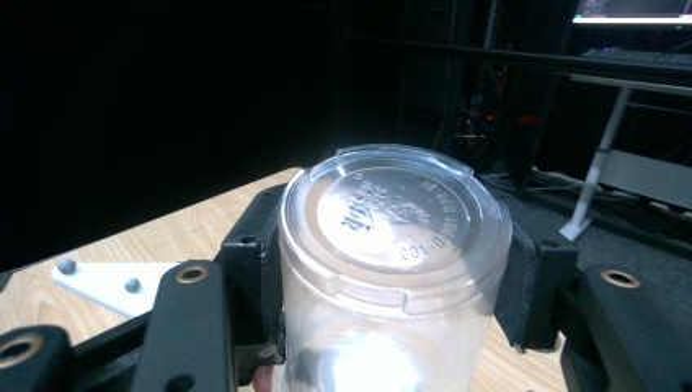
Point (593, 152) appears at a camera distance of 182 cm.
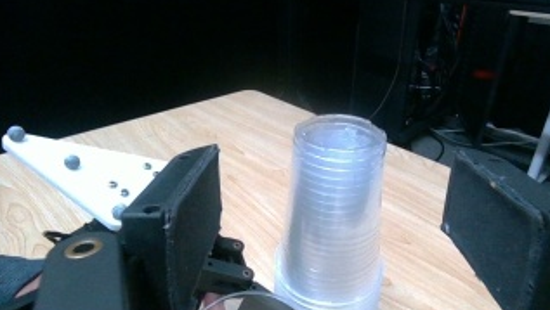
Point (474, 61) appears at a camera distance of 185 cm.
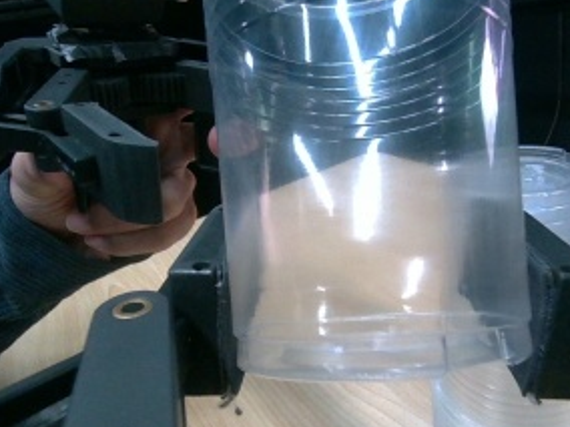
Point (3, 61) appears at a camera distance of 15 cm.
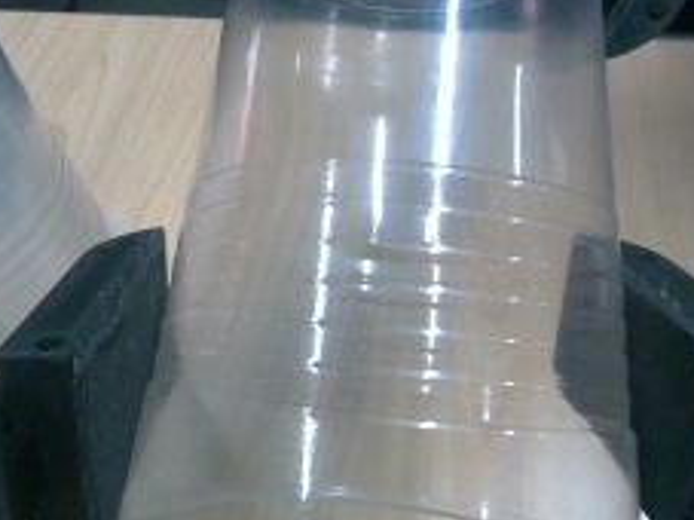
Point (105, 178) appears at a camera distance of 31 cm.
